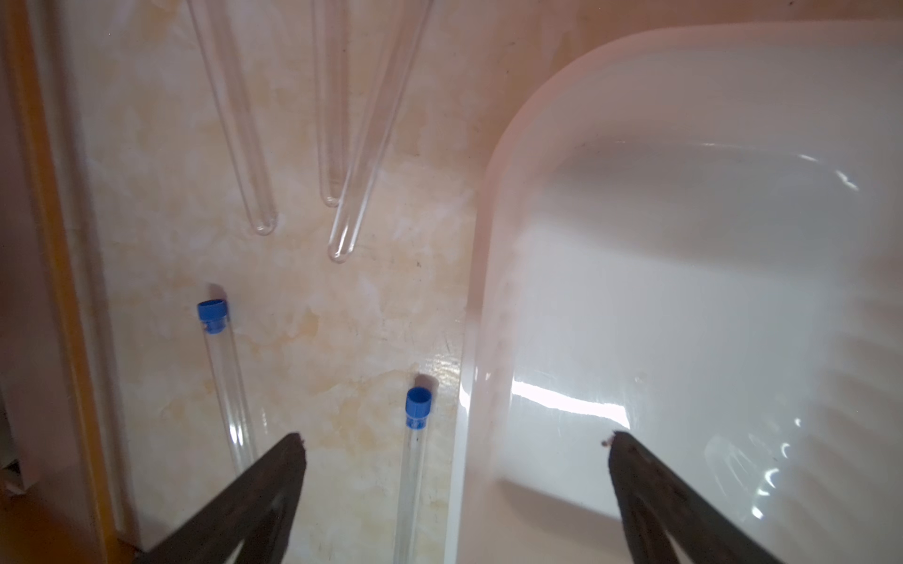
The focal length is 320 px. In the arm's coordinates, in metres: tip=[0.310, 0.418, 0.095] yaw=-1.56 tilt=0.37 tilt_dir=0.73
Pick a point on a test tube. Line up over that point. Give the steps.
Test tube: at (214, 308)
Spot straight below the gripper: (493, 340)
Error right in the image ≈ -0.189 m
Error up in the image ≈ 0.005 m
Image right, in the arm's axes = (cos(yaw), sin(yaw)) = (cos(-1.56), sin(-1.56)) = (0.011, -1.000)
Image up, in the arm's axes = (-sin(yaw), cos(yaw)) = (1.000, 0.011)
Move = error right × image right + error up × image up = -0.189 × (0.011, -1.000) + 0.005 × (1.000, 0.011) = (0.003, 0.189) m
New position = tip + move = (0.310, 0.418) + (0.003, 0.189) = (0.313, 0.607) m
Length of the move = √(0.003² + 0.189²) = 0.189 m
Lined up before the move (within 0.02 m)? 0.189 ≥ 0.02, so no
